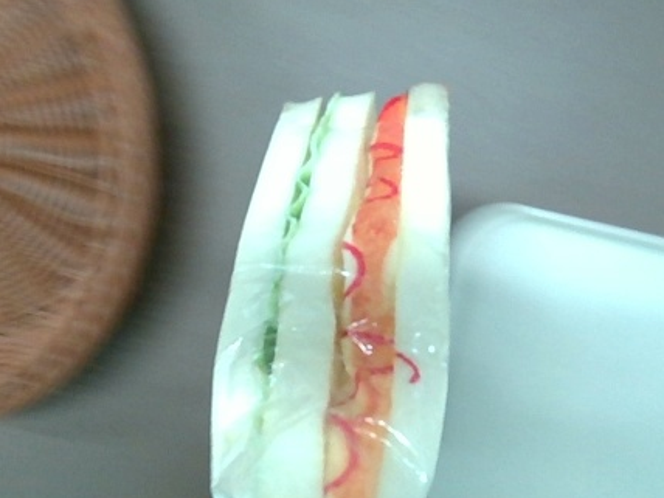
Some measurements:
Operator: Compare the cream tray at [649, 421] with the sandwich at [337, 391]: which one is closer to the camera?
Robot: The sandwich.
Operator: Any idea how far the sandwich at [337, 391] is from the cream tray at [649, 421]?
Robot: 25.7 cm.
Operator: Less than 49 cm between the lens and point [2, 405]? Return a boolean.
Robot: True
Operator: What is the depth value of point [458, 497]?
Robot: 32.9 cm.
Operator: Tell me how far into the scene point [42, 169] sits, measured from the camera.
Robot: 33.0 cm.
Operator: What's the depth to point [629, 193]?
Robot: 29.5 cm.
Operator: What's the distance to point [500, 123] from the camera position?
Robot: 30.2 cm.
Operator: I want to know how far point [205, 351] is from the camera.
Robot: 34.3 cm.
